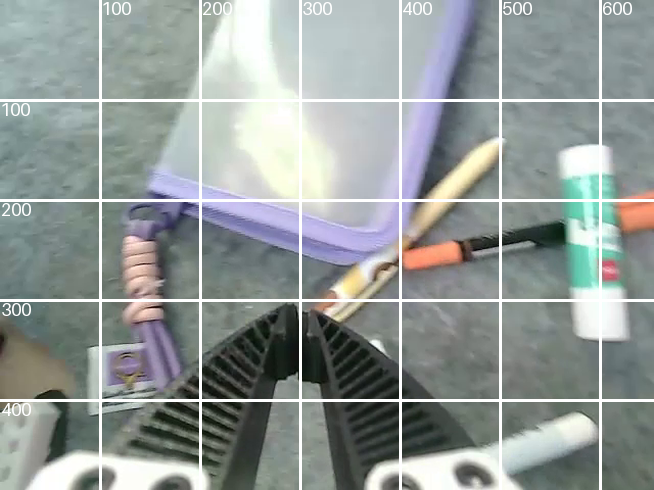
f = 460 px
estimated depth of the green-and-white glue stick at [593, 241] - 198 mm
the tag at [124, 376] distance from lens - 206 mm
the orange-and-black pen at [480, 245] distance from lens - 221 mm
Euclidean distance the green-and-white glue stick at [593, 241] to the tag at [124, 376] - 213 mm
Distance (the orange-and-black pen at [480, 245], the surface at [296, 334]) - 126 mm
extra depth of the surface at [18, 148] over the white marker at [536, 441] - 80 mm
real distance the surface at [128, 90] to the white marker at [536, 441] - 289 mm
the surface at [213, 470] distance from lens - 77 mm
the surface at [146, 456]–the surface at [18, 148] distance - 265 mm
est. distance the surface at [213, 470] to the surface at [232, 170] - 199 mm
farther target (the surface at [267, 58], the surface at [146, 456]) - the surface at [267, 58]
